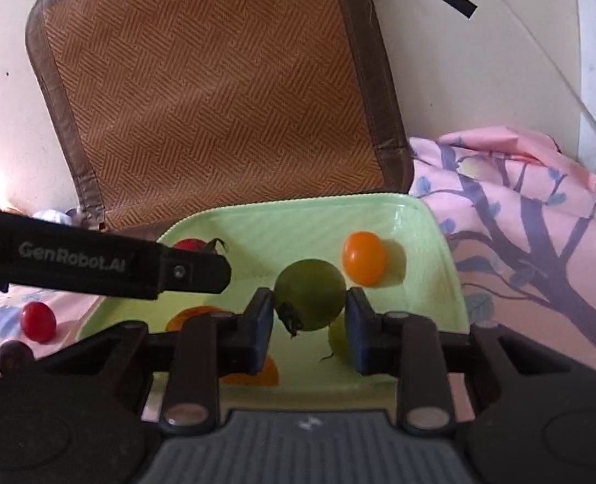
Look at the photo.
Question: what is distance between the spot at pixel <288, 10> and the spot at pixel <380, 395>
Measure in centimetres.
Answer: 35.3

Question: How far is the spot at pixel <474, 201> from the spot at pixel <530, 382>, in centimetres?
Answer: 29.9

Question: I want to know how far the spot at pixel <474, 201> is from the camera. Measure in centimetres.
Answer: 33.3

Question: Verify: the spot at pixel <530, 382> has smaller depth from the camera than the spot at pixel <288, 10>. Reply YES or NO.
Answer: YES.

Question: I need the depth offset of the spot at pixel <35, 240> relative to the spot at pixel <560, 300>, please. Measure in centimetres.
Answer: -11.2

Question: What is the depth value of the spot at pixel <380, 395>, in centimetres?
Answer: 12.7

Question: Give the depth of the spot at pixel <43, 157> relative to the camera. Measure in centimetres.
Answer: 44.4

